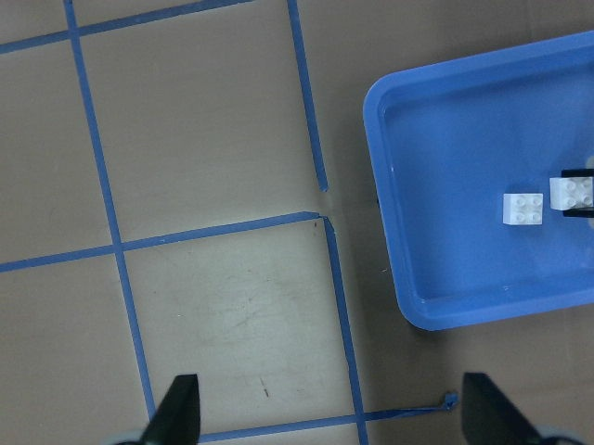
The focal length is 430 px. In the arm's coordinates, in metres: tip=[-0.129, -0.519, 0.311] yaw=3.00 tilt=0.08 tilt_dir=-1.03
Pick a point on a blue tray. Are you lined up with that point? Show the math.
Blue tray: at (469, 130)
Spot straight below the gripper: (327, 260)
Gap right in the image ≈ 0.152 m
Gap up in the image ≈ 0.138 m
Image right, in the arm's axes = (cos(yaw), sin(yaw)) = (cos(3.00), sin(3.00)) = (-0.990, 0.141)
Image up, in the arm's axes = (-sin(yaw), cos(yaw)) = (-0.141, -0.990)
Move = gap right × image right + gap up × image up = 0.152 × (-0.990, 0.141) + 0.138 × (-0.141, -0.990) = (-0.170, -0.115) m
Target = tip + move = (-0.129, -0.519) + (-0.170, -0.115) = (-0.299, -0.634) m
Distance to move = √((-0.170)² + (-0.115)²) = 0.205 m
Lined up (within 0.02 m)? 0.205 ≥ 0.02, so no
